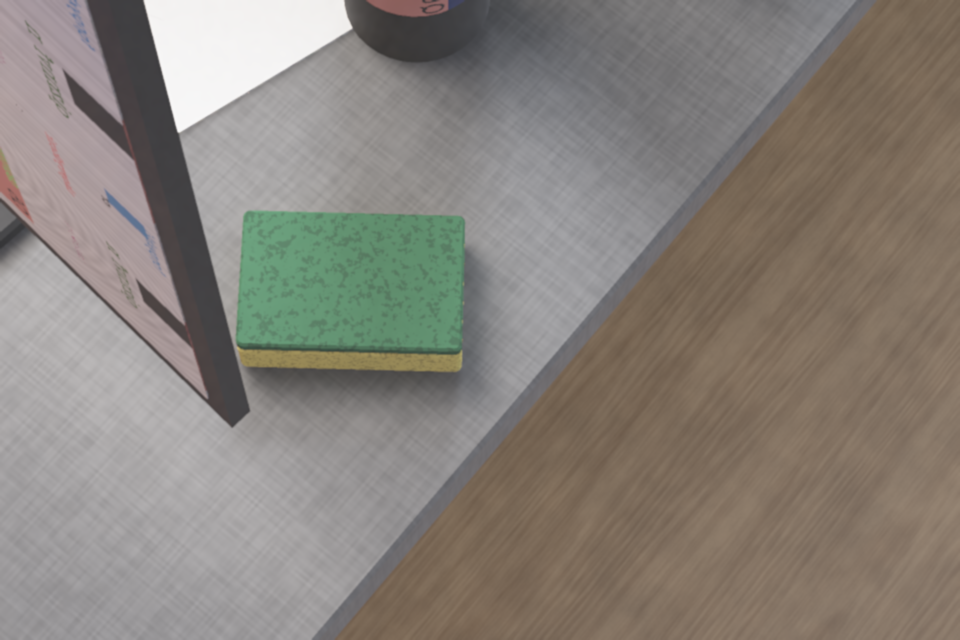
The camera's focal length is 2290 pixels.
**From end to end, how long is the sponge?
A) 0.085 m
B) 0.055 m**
A) 0.085 m

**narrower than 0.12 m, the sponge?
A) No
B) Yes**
B) Yes

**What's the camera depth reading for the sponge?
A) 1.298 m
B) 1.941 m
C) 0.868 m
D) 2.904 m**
C) 0.868 m

